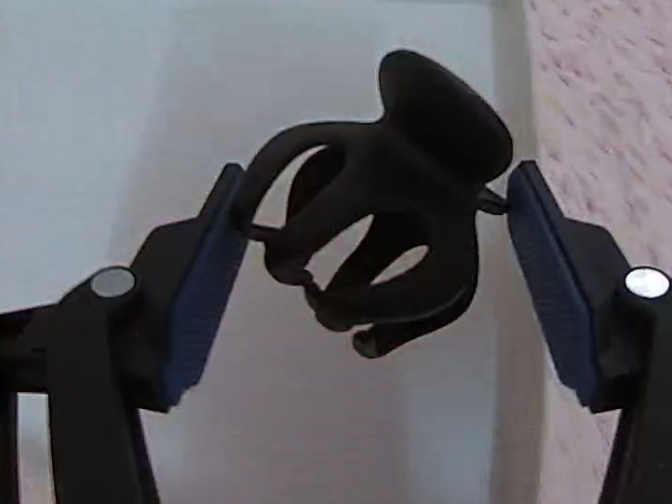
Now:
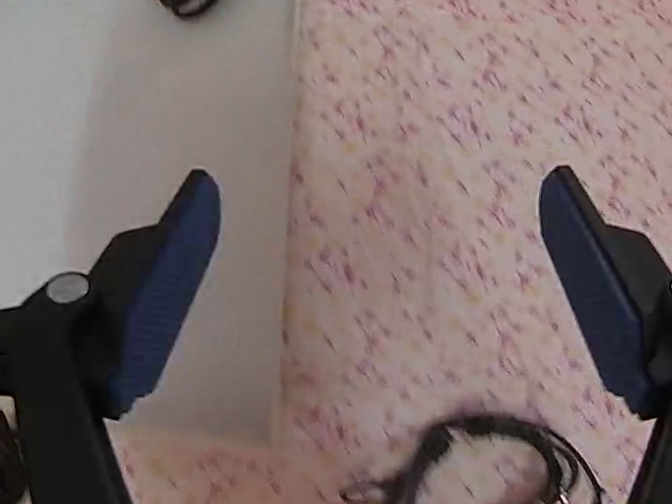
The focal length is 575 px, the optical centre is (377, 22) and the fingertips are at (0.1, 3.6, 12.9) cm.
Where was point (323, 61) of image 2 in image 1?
[542, 134]
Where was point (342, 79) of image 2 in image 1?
[564, 154]
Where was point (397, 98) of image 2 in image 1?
[623, 173]
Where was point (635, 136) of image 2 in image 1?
out of view
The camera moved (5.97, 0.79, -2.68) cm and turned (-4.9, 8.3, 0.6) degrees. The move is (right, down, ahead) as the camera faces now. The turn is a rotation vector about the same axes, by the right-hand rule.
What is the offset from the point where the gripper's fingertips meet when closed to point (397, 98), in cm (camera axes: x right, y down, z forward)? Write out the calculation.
Match in image 1: (623, 173)
Lens distortion: too large to triangulate
Depth ≈ 25.7 cm
Right of the camera = (x - centre x) * depth / focal length = (397 - 377) * 25.7 / 575 = 0.9 cm
Down from the camera = (y - centre y) * depth / focal length = (98 - 22) * 25.7 / 575 = 3.4 cm
Offset = (right, down, depth) - fingertips = (0.9, 3.4, 25.7) - (0.1, 3.6, 12.9) = (0.8, -0.2, 12.8) cm
Would the fingertips close on that exact spot? no
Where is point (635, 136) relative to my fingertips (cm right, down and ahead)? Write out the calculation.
Match in image 1: out of view, so can't triangulate
Depth ≈ 25.6 cm
Right of the camera ≈ 12.6 cm
Down from the camera ≈ 5.6 cm
Offset = (right, down, depth) - fingertips = (12.6, 5.6, 25.6) - (0.1, 3.6, 12.9) = (12.5, 2.0, 12.7) cm
Would the fingertips close on that exact spot? no
